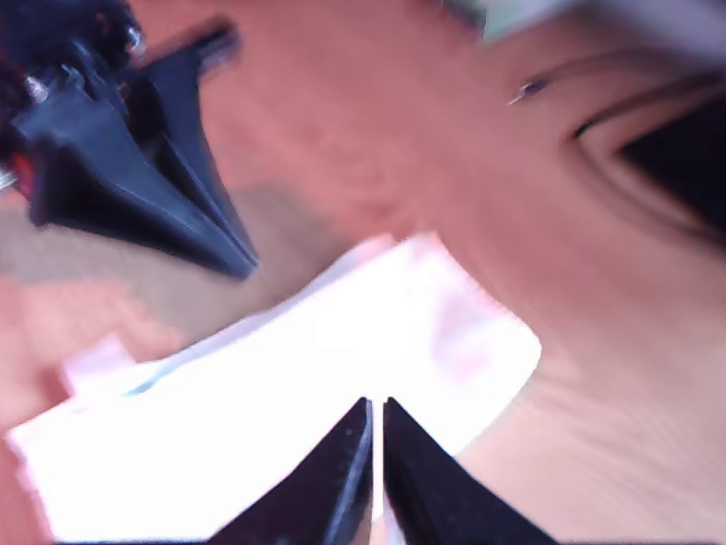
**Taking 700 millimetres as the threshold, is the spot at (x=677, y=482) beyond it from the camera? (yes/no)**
no

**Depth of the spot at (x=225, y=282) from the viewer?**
37.1 centimetres

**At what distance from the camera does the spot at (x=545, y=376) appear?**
34.0 centimetres

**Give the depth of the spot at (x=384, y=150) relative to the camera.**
45.0 centimetres

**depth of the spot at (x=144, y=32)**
52.7 centimetres

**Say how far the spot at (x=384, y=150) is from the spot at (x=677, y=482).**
27.8 centimetres

